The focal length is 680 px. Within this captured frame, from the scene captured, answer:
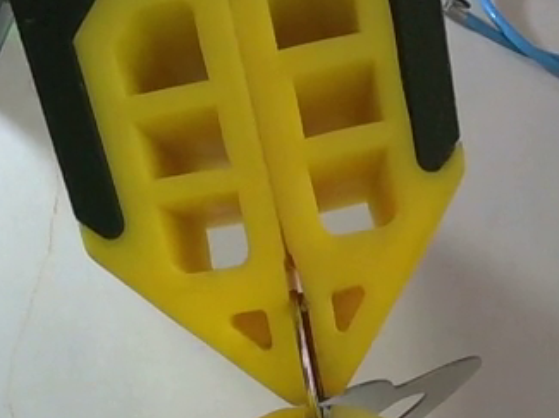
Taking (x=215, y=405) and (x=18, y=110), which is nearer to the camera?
(x=215, y=405)

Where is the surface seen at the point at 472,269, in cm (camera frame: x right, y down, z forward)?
(11.4, 3.6, 39.4)

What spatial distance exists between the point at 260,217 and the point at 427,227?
0.87 inches

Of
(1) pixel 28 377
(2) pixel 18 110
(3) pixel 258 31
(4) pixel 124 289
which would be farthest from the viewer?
(2) pixel 18 110

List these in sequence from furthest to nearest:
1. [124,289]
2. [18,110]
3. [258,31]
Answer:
[18,110] → [124,289] → [258,31]

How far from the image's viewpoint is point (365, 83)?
3.45 inches

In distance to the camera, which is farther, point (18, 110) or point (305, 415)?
point (18, 110)

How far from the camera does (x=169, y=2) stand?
0.272 ft

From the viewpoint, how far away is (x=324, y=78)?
8.5 centimetres

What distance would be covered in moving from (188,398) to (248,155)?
239 millimetres

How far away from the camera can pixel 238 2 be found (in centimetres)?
8.3

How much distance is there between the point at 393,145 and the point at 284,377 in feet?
0.112

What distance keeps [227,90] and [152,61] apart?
0.043 ft

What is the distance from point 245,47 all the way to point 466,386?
302 millimetres

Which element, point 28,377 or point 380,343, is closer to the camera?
point 28,377

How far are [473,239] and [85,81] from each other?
356 millimetres

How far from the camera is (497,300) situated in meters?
0.386

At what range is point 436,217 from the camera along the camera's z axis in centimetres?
8.8

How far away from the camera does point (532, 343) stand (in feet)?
1.226

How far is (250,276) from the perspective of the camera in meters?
0.088

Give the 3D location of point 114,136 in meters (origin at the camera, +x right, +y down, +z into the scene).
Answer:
(-0.021, -0.009, 0.086)

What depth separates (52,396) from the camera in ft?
0.947

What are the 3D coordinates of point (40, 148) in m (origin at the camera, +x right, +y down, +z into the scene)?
(-0.126, -0.032, 0.363)
